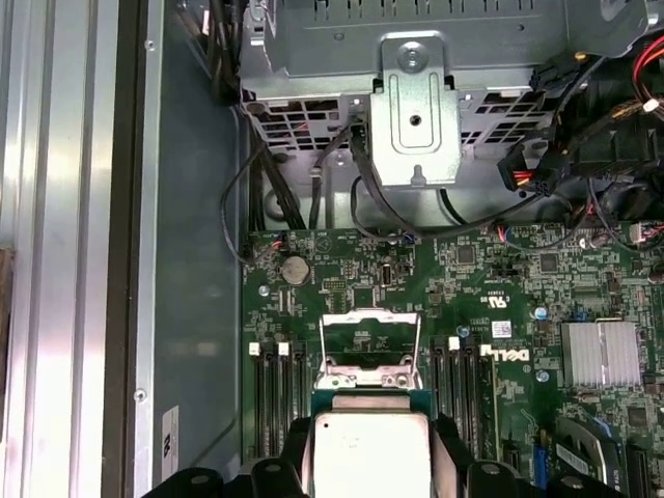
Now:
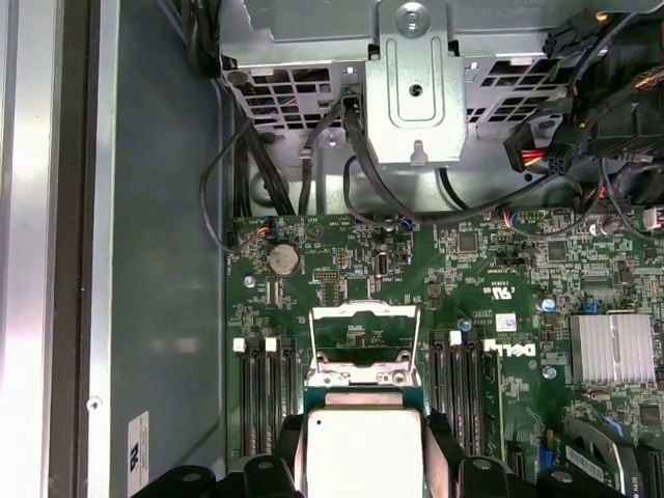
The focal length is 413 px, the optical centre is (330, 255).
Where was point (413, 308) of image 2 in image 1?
[414, 315]
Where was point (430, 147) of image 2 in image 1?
[428, 171]
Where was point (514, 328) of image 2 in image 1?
[509, 334]
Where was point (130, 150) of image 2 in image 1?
[167, 178]
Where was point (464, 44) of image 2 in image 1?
[459, 78]
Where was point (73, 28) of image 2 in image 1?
[123, 77]
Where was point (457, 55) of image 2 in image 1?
[452, 89]
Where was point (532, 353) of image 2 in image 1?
[526, 358]
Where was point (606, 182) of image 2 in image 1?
[594, 199]
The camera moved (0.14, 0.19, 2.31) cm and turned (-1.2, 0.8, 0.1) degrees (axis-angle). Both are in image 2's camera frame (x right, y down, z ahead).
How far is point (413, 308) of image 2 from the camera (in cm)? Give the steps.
In image 1: (414, 315)
Lens distortion: small
With the camera's turn undone = (414, 315) rotated by (1.2, -0.8, -0.1) degrees = (408, 306)
Disparity in x = 408 - 413 = -5 px, too small to triangulate
Estimated depth ≈ 22.2 cm
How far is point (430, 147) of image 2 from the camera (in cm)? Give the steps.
In image 1: (428, 171)
Lens distortion: small
With the camera's turn undone = (428, 171) rotated by (1.2, -0.8, -0.1) degrees = (422, 162)
Disparity in y = 162 - 147 = 15 px
Pixels from centre = 162 - 255 = -93 px
Depth = (focal length * move down - pixels from centre * move ahead) / disparity = (413 * 0.19 - (-93) * 2.31) / 15 = (78.47 - (-214.83)) / 15 = 293.3 / 15 = 19.6 cm
